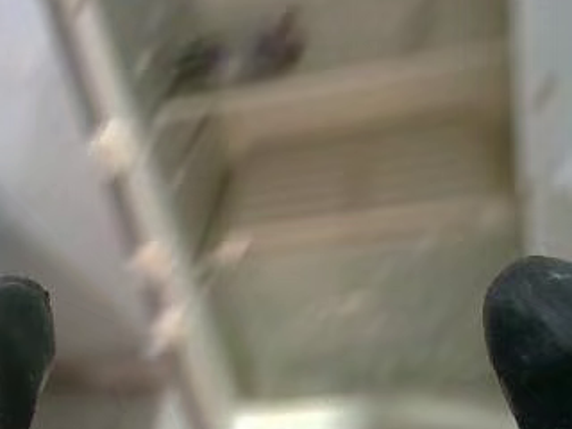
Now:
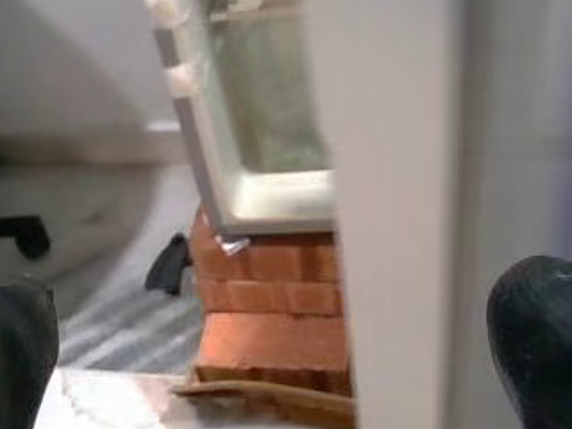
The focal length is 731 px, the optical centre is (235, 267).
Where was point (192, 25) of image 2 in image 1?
[178, 276]
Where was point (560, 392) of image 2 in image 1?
on the gripper
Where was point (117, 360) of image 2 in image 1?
out of view
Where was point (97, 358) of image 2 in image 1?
out of view
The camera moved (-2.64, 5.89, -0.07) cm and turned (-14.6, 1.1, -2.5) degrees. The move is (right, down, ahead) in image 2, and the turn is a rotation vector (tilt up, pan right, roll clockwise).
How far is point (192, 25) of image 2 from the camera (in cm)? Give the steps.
Match in image 1: (178, 276)
Lens distortion: small
Without the rotation = (178, 276) rotated by (14.6, -1.1, 2.5) degrees = (166, 83)
Parallax in y = 83 − 25 = 58 px
Pixels from centre = 83 − 267 = -184 px
Depth = (focal length × move down − pixels from centre × move ahead) ÷ parallax = (731 × 5.89 − (-184) × (-0.07)) ÷ 58 = (4305.59 − 12.88) ÷ 58 = 4292.71 ÷ 58 = 74.0 cm
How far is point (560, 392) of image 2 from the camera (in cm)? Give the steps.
Match in image 1: it moves with the camera, so can't triangulate
Depth ≈ 8.3 cm
